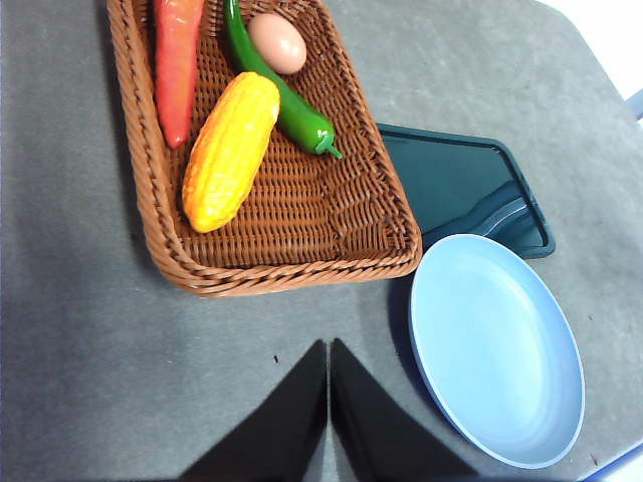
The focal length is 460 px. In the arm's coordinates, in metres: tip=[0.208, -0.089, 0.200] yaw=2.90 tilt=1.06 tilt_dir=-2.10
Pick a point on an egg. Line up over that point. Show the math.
Egg: pixel (278, 42)
Where the gripper would land: (183, 469)
Gap right in the picture ≈ 0.008 m
Gap up in the picture ≈ 0.331 m
Picture right, in the arm's axes = (cos(yaw), sin(yaw)) = (cos(2.90), sin(2.90)) = (-0.971, 0.239)
Picture up, in the arm's axes = (-sin(yaw), cos(yaw)) = (-0.239, -0.971)
Move = gap right × picture right + gap up × picture up = 0.008 × (-0.971, 0.239) + 0.331 × (-0.239, -0.971) = (-0.087, -0.319) m
New position = tip + move = (0.208, -0.089) + (-0.087, -0.319) = (0.121, -0.408) m
Length of the move = √((-0.087)² + (-0.319)²) = 0.331 m
Lined up already (within 0.02 m)? 0.331 ≥ 0.02, so no
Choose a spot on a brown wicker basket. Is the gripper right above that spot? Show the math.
Brown wicker basket: pixel (374, 201)
Where the gripper would land: (183, 469)
Gap right in the picture ≈ 0.103 m
Gap up in the picture ≈ 0.192 m
Picture right, in the arm's axes = (cos(yaw), sin(yaw)) = (cos(2.90), sin(2.90)) = (-0.971, 0.239)
Picture up, in the arm's axes = (-sin(yaw), cos(yaw)) = (-0.239, -0.971)
Move = gap right × picture right + gap up × picture up = 0.103 × (-0.971, 0.239) + 0.192 × (-0.239, -0.971) = (-0.146, -0.162) m
New position = tip + move = (0.208, -0.089) + (-0.146, -0.162) = (0.062, -0.251) m
Length of the move = √((-0.146)² + (-0.162)²) = 0.218 m
Lined up (within 0.02 m)? 0.218 ≥ 0.02, so no
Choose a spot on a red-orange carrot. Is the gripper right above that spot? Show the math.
Red-orange carrot: pixel (178, 60)
Where the gripper would land: (183, 469)
Gap right in the picture ≈ -0.064 m
Gap up in the picture ≈ 0.254 m
Picture right, in the arm's axes = (cos(yaw), sin(yaw)) = (cos(2.90), sin(2.90)) = (-0.971, 0.239)
Picture up, in the arm's axes = (-sin(yaw), cos(yaw)) = (-0.239, -0.971)
Move = gap right × picture right + gap up × picture up = -0.064 × (-0.971, 0.239) + 0.254 × (-0.239, -0.971) = (0.001, -0.262) m
New position = tip + move = (0.208, -0.089) + (0.001, -0.262) = (0.209, -0.351) m
Length of the move = √(0.001² + (-0.262)²) = 0.262 m
Lined up (within 0.02 m)? 0.262 ≥ 0.02, so no
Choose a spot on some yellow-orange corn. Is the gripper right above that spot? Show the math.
Yellow-orange corn: pixel (229, 151)
Where the gripper would land: (183, 469)
Gap right in the picture ≈ -0.018 m (as if seen from straight overhead; perspective puts the point's pixel right of the landing spot)
Gap up in the picture ≈ 0.181 m
Picture right, in the arm's axes = (cos(yaw), sin(yaw)) = (cos(2.90), sin(2.90)) = (-0.971, 0.239)
Picture up, in the arm's axes = (-sin(yaw), cos(yaw)) = (-0.239, -0.971)
Move = gap right × picture right + gap up × picture up = -0.018 × (-0.971, 0.239) + 0.181 × (-0.239, -0.971) = (-0.026, -0.180) m
New position = tip + move = (0.208, -0.089) + (-0.026, -0.180) = (0.182, -0.269) m
Length of the move = √((-0.026)² + (-0.180)²) = 0.182 m
Lined up (within 0.02 m)? 0.182 ≥ 0.02, so no
